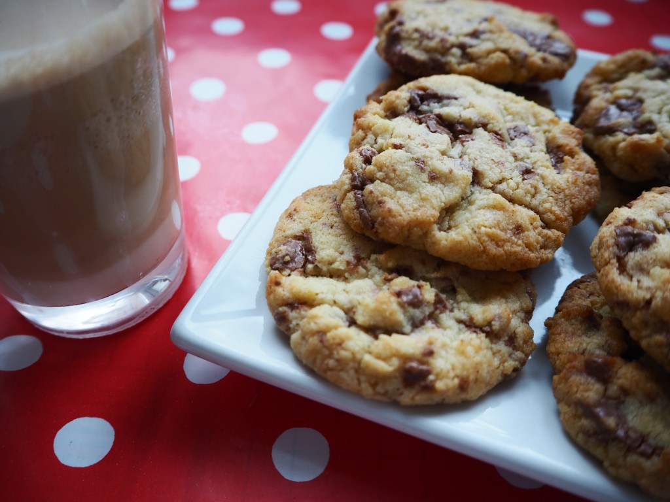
Q: which of the glass base and the cookie on plate at column 392, row 312 does the camera see from farther away
A: the glass base
Q: Please report the distance between the lens and the surface at column 19, row 420.
A: 26.0 cm
Q: Is it the case that the surface at column 617, row 103 is closer to the camera than the surface at column 368, row 259? Write 1 for yes and 0 for no.
A: 0
Q: Report the depth value at the surface at column 148, row 336.
A: 28.1 cm
